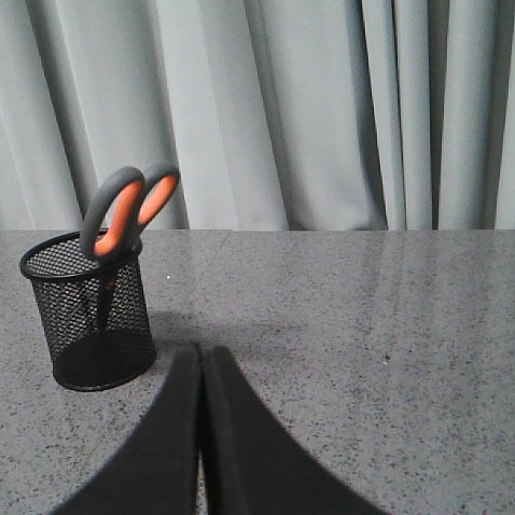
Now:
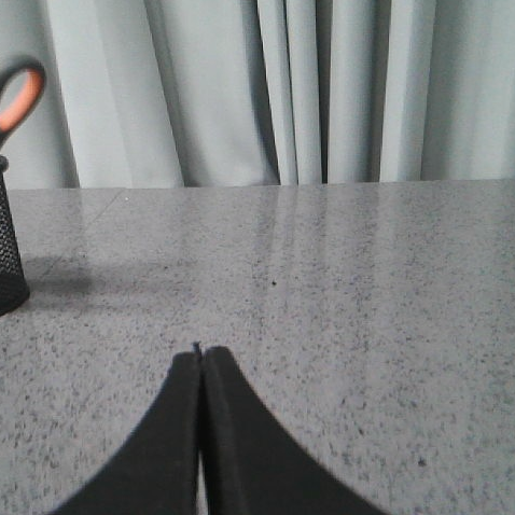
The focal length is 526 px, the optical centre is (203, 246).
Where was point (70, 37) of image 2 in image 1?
[184, 93]
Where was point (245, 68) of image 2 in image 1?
[352, 114]
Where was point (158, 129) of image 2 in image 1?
[265, 175]
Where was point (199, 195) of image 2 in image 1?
[305, 241]
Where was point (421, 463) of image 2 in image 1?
out of view
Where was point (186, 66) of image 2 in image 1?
[293, 113]
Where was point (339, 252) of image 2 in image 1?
[454, 321]
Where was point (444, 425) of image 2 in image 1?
out of view
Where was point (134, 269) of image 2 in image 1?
[248, 331]
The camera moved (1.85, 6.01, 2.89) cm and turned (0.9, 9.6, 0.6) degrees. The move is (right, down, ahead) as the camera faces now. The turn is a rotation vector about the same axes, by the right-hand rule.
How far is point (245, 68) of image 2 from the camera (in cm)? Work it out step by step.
Match in image 1: (352, 114)
Lens distortion: small
Corrected for the turn = (352, 114) rotated by (-0.9, -9.6, -0.6) degrees = (259, 126)
Parallax in y = 126 - 68 = 58 px
Pixels from centre = 126 - 246 = -120 px
Depth = (focal length * move down - pixels from centre * move ahead) / parallax = (526 * 6.01 - (-120) * 2.89) / 58 = (3161.26 - (-346.8)) / 58 = 3508.06 / 58 = 60.5 cm
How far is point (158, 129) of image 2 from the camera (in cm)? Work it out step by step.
Match in image 1: (265, 175)
Lens distortion: small
Corrected for the turn = (265, 175) rotated by (-0.9, -9.6, -0.6) degrees = (176, 184)
Parallax in y = 184 - 129 = 55 px
Pixels from centre = 184 - 246 = -62 px
Depth = (focal length * move down - pixels from centre * move ahead) / parallax = (526 * 6.01 - (-62) * 2.89) / 55 = (3161.26 - (-179.18)) / 55 = 3340.44 / 55 = 60.7 cm
